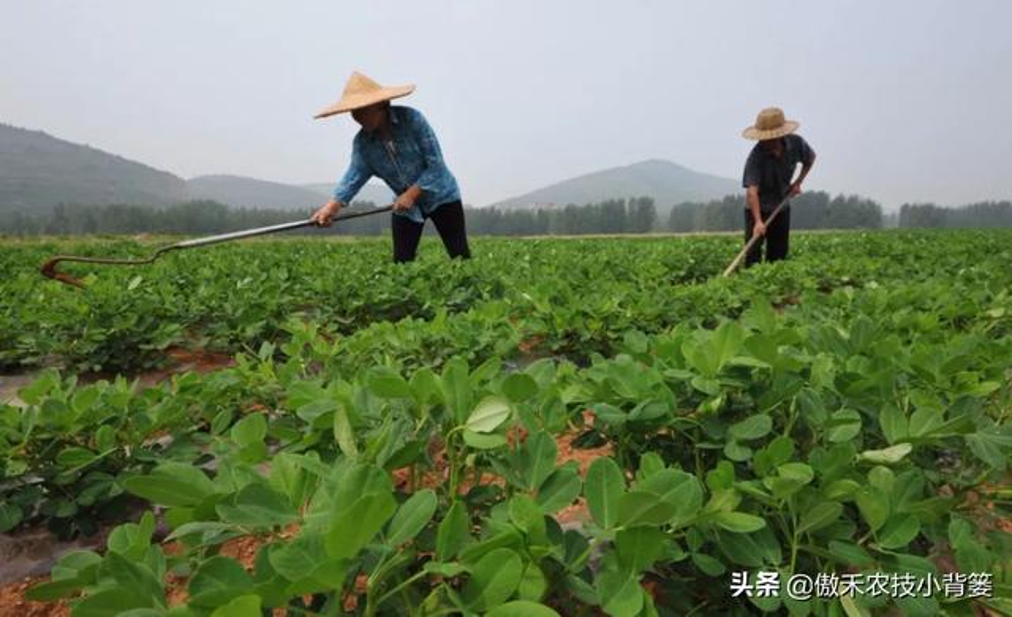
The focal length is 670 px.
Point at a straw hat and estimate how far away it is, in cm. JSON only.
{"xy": [364, 95], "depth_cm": 292.9}
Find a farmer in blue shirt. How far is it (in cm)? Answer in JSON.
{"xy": [399, 168], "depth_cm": 307.8}
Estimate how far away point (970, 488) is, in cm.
109.4
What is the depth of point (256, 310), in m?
2.225
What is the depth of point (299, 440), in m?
1.059
